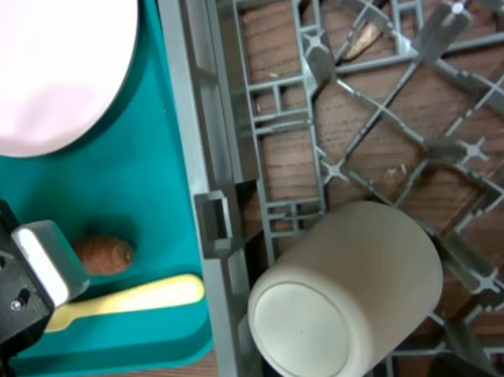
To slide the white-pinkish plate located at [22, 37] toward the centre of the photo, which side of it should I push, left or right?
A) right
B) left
B
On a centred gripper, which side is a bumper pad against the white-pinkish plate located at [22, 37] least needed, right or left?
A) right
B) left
A
